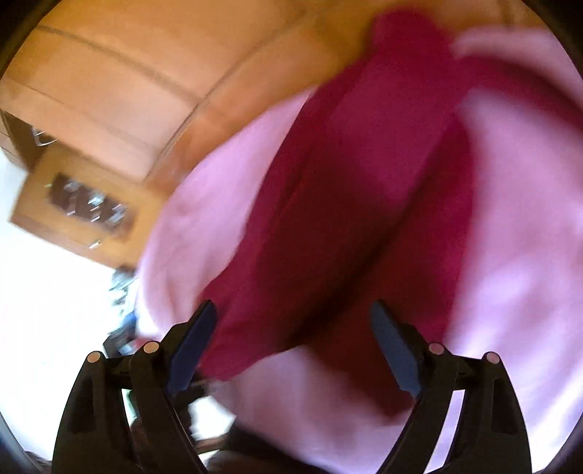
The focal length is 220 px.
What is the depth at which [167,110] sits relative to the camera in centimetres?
51.5

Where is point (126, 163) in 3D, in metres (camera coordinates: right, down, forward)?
(-0.791, -0.401, 0.818)

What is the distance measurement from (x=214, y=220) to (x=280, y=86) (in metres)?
0.346

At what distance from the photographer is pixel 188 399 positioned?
0.196 m

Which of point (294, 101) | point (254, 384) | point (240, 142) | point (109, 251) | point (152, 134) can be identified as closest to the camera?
point (254, 384)

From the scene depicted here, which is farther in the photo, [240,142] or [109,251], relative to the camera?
[109,251]

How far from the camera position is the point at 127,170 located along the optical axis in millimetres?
888

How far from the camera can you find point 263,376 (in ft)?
0.668

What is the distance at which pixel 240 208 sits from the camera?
15.03 inches

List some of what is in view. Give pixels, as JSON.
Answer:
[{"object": "wooden cabinet", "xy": [73, 204]}]

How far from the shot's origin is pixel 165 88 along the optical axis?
42.8 cm

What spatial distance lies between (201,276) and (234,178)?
0.212 m

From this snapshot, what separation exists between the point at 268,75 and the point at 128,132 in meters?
0.598

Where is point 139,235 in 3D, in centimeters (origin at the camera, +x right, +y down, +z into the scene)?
(-173.5, -12.9, 216.2)

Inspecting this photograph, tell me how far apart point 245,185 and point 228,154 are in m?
0.188

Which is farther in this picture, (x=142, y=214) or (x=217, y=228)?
(x=142, y=214)

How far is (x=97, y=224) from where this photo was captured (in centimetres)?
182.6

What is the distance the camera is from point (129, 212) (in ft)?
6.726
